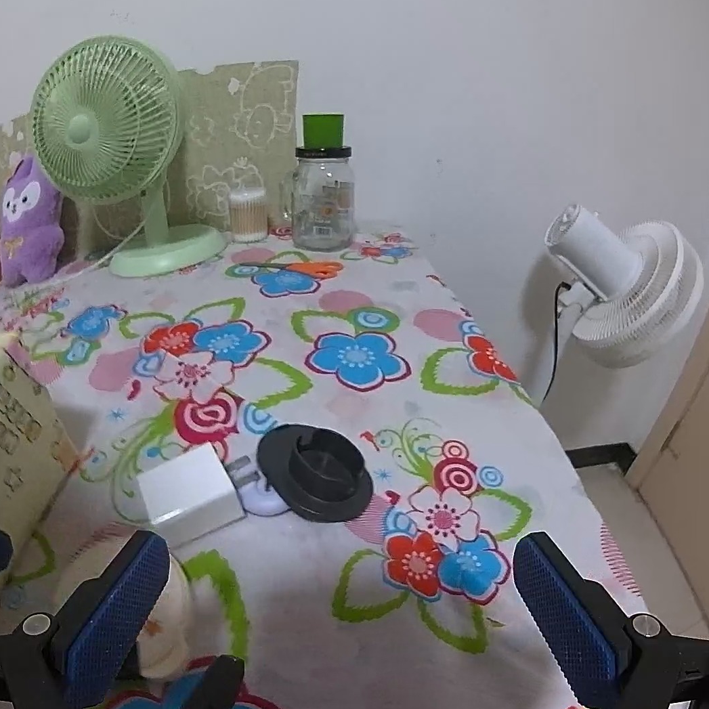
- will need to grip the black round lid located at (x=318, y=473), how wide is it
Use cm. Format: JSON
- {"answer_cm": 4.8}
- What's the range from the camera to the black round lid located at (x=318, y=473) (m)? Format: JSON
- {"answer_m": 0.202}
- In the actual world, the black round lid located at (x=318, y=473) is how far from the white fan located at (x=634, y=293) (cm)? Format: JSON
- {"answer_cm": 59.8}
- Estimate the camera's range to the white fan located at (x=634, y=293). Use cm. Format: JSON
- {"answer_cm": 50.7}
